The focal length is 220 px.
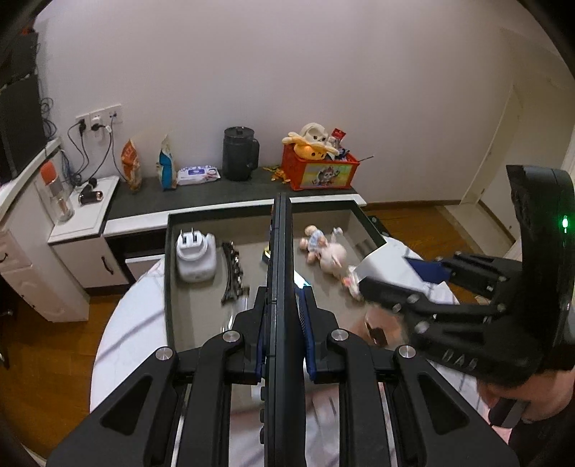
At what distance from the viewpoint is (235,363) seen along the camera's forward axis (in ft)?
0.218

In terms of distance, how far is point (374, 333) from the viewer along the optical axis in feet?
0.637

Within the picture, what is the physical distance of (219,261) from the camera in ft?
0.947

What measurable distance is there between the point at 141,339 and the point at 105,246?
71.1 cm

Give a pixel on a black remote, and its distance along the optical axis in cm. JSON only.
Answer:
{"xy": [281, 259], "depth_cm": 11.2}

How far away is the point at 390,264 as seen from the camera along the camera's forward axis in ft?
0.513

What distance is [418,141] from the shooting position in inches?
52.14

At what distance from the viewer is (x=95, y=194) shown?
673 millimetres

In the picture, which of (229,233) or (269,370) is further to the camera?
(229,233)

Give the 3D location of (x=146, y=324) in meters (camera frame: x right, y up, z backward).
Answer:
(-0.158, -0.103, -0.208)

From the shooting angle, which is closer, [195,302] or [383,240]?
[195,302]

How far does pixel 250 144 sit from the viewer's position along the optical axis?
0.851 meters

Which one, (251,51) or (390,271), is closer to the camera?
(390,271)

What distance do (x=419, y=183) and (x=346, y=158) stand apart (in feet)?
3.773

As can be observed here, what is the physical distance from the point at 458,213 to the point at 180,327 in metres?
3.076

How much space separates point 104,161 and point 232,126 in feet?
2.138

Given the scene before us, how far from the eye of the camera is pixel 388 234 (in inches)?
60.52

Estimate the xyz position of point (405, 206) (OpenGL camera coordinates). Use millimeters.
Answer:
(1168, 287, -1860)
